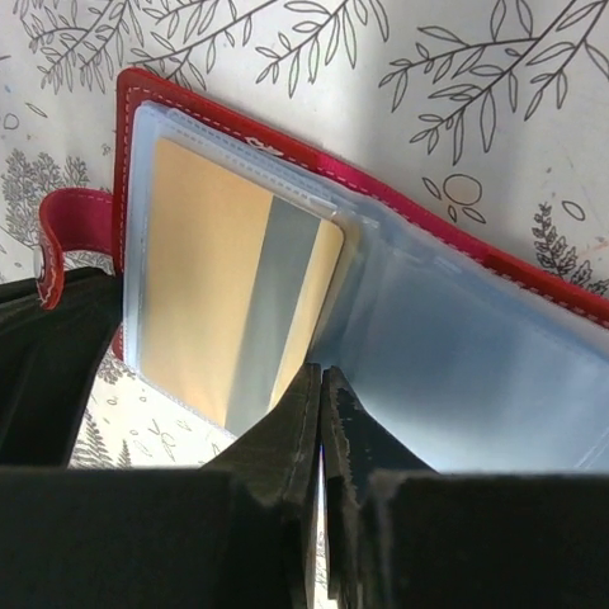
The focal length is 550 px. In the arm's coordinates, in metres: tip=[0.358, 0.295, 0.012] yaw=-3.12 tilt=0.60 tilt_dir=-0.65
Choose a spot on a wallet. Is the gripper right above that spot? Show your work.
Wallet: pixel (287, 267)
Where the gripper would land: (334, 364)
Error right in the picture ≈ -0.007 m
Error up in the picture ≈ 0.033 m
Picture right, in the arm's axes = (cos(yaw), sin(yaw)) = (cos(-3.12), sin(-3.12)) = (-1.000, -0.022)
Picture up, in the arm's axes = (-sin(yaw), cos(yaw)) = (0.022, -1.000)
Move = error right · picture right + error up · picture up = -0.007 · (-1.000, -0.022) + 0.033 · (0.022, -1.000) = (0.008, -0.033) m
Goal = tip + move = (0.358, 0.295) + (0.008, -0.033) = (0.366, 0.262) m
Distance to move = √(0.008² + (-0.033)²) = 0.034 m
Lined up (within 0.02 m)? 0.034 ≥ 0.02, so no
